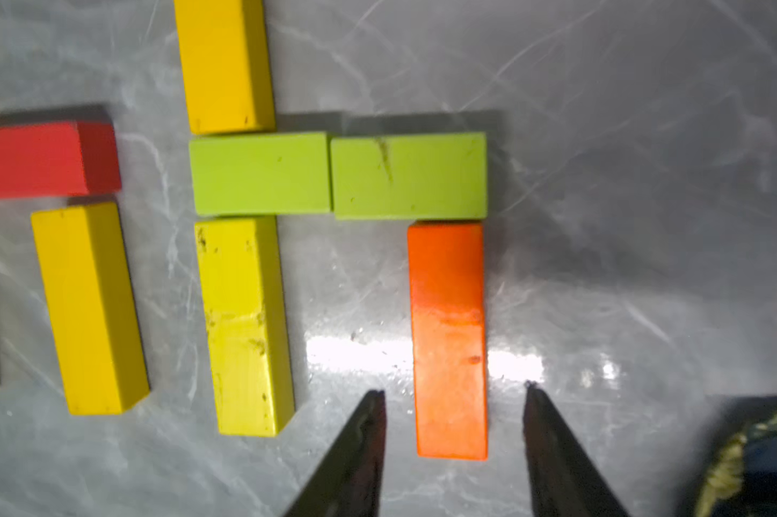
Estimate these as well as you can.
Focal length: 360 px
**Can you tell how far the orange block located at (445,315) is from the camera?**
About 14.1 centimeters.

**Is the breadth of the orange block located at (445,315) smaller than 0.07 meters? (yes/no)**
Yes.

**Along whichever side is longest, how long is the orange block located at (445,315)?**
About 9.0 centimeters.

